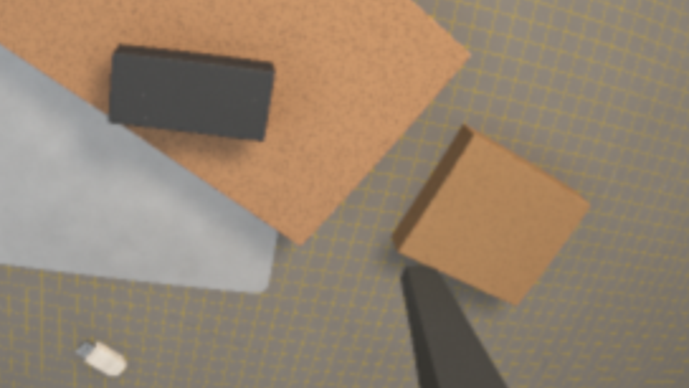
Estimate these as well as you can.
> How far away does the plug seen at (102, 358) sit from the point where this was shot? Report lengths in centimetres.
41.8 centimeters
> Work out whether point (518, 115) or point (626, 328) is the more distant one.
point (626, 328)
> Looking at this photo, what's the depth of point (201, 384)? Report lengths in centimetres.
45.0 centimeters
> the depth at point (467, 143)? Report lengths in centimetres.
37.3 centimeters
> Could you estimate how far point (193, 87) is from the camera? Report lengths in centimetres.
29.9 centimeters
